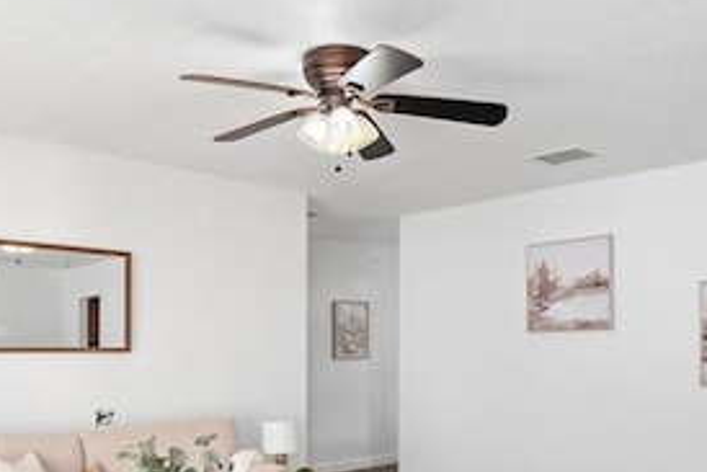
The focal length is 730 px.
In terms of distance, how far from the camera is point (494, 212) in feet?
19.5

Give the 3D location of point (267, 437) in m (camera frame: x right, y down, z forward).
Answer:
(-0.57, 1.33, 4.60)

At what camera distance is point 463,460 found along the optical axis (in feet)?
19.1

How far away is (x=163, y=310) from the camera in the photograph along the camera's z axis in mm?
4797

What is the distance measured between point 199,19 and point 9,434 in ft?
8.44

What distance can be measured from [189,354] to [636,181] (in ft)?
10.7

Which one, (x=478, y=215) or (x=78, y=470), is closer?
(x=78, y=470)

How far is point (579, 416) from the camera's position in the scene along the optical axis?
5.19 meters

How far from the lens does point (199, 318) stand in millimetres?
4978

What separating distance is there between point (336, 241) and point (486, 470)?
321cm

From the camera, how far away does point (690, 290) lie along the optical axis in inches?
189

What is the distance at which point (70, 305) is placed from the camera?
4.38 metres

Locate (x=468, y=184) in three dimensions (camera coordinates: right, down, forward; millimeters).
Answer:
(823, -342, 5482)

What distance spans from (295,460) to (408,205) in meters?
2.30

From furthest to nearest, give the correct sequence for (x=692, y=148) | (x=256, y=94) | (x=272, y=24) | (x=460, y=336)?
1. (x=460, y=336)
2. (x=692, y=148)
3. (x=256, y=94)
4. (x=272, y=24)

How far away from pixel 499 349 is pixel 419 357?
843 mm

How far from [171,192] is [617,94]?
2.81m

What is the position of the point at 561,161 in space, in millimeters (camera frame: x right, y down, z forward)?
(1314, -444, 4855)

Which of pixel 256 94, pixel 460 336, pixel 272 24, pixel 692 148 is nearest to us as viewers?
pixel 272 24

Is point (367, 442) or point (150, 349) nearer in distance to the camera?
point (150, 349)

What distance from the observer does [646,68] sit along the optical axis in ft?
11.0

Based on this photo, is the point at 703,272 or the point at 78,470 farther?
the point at 703,272

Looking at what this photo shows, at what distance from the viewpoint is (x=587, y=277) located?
530 cm
